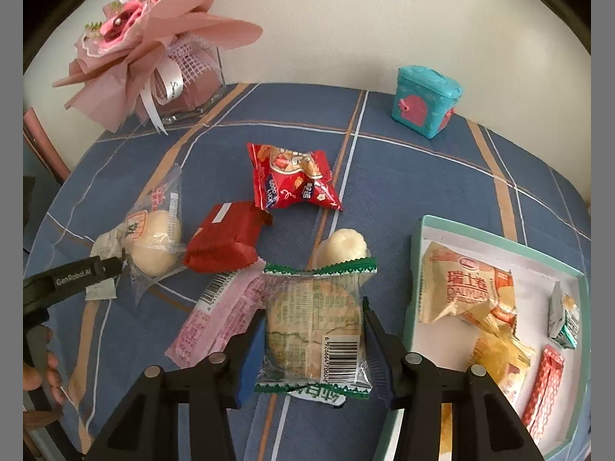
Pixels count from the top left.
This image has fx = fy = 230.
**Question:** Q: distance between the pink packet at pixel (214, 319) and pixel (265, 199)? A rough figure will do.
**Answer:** ~91 millimetres

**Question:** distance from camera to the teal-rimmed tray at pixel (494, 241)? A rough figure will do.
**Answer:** ~155 millimetres

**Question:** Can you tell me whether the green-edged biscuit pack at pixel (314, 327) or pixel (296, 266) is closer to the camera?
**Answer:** the green-edged biscuit pack at pixel (314, 327)

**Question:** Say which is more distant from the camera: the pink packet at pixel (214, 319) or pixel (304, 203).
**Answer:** pixel (304, 203)

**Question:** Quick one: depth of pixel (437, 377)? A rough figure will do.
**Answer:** ~55 millimetres

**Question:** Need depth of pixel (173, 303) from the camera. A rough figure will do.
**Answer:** ~162 millimetres

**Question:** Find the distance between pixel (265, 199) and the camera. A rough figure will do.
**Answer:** ~165 millimetres

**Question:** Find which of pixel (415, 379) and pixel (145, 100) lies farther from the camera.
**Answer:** pixel (145, 100)

